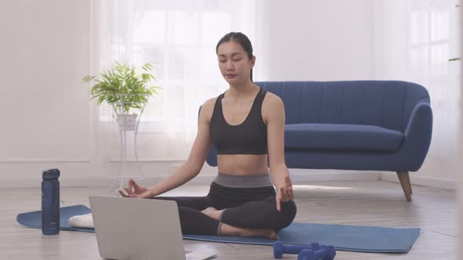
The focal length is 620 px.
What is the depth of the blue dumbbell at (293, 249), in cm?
195.3
